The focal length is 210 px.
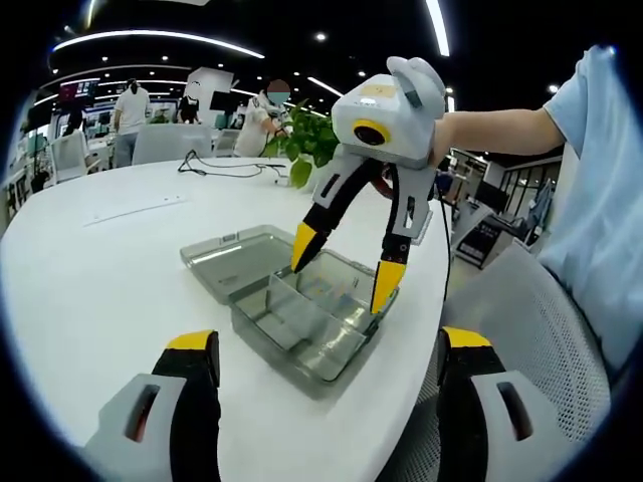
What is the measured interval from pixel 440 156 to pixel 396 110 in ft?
0.33

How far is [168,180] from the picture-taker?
530 mm

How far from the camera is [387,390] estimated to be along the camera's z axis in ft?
0.53

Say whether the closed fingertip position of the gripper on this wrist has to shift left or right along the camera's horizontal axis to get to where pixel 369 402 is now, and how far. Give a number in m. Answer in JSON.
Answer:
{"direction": "right", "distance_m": 0.035}

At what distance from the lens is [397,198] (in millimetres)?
165

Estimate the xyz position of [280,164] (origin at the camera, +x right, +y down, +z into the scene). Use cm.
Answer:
(-25.9, -42.2, 111.9)

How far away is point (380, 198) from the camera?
96.1cm

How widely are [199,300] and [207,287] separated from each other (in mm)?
32

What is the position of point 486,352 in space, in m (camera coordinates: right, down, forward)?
(0.071, 0.051, 0.064)

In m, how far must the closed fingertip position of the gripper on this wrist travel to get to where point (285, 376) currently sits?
0.09

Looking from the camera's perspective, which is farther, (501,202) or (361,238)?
(501,202)

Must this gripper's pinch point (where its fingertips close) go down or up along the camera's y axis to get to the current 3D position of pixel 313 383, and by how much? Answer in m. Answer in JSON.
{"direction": "down", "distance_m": 0.070}

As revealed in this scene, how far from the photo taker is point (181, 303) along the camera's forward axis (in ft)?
0.62

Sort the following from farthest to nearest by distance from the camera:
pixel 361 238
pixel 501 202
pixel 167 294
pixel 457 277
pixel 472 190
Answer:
pixel 472 190
pixel 501 202
pixel 457 277
pixel 361 238
pixel 167 294

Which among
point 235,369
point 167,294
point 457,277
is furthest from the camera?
point 457,277

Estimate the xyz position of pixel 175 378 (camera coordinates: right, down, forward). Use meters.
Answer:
(-0.060, 0.055, 0.054)

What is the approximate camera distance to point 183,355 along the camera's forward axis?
0.07 metres

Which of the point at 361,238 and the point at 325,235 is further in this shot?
the point at 361,238

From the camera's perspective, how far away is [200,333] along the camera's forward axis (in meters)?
0.09

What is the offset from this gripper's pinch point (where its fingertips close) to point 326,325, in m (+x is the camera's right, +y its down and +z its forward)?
(-0.004, 0.020, 0.067)

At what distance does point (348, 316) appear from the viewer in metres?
0.25

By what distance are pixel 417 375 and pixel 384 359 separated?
44 millimetres

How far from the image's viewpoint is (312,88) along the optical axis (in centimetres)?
442.6

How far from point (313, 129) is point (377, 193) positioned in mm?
550

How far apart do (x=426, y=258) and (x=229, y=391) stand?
47.3cm

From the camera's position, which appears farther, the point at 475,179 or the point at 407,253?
the point at 475,179

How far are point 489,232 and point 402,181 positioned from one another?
3133 mm
